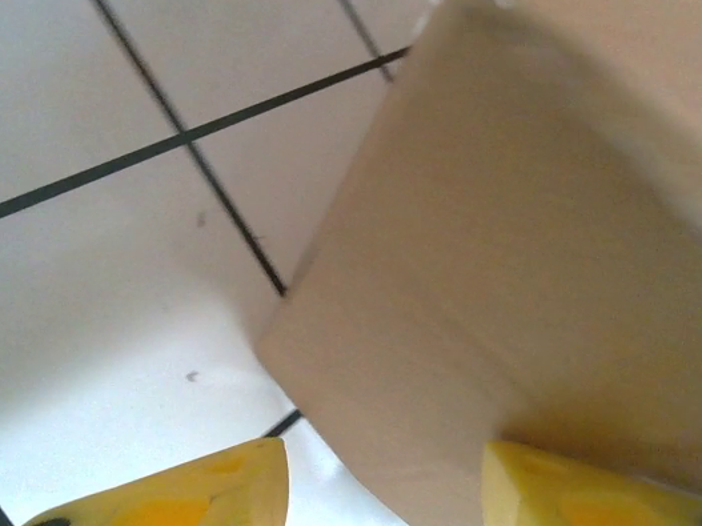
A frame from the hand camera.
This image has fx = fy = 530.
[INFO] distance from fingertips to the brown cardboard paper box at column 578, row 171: 6.0 centimeters
